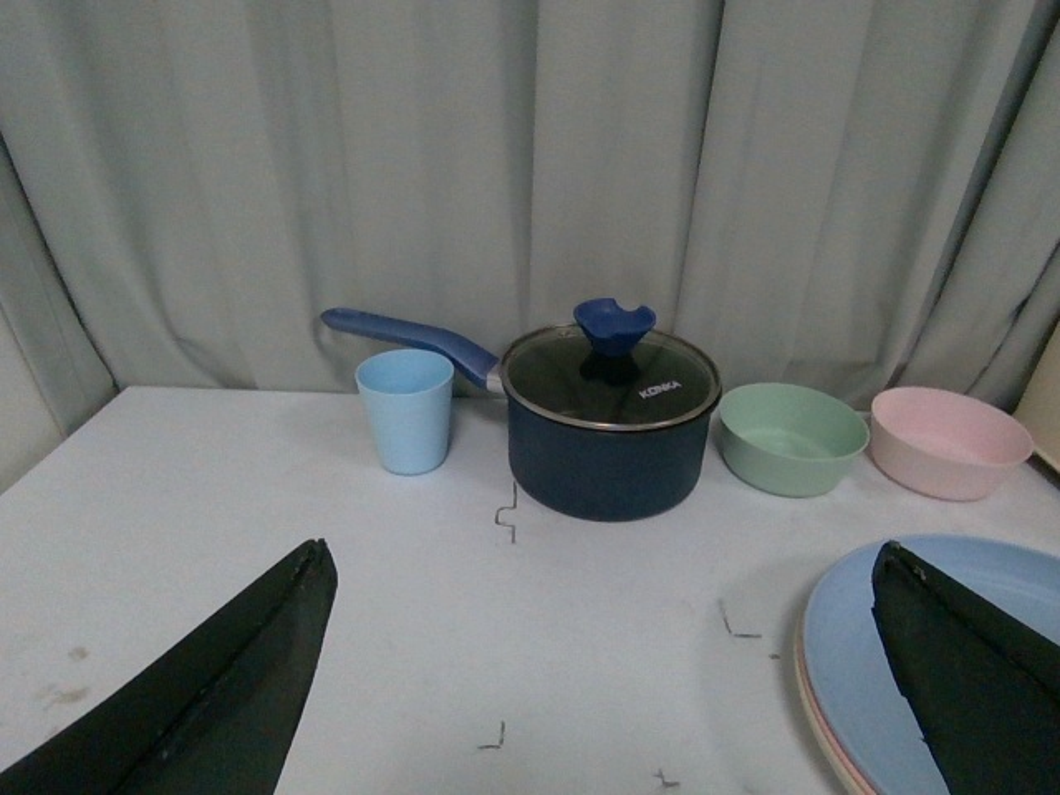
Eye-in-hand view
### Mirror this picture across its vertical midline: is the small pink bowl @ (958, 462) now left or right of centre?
Left

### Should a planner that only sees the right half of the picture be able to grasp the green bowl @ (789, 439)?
Yes

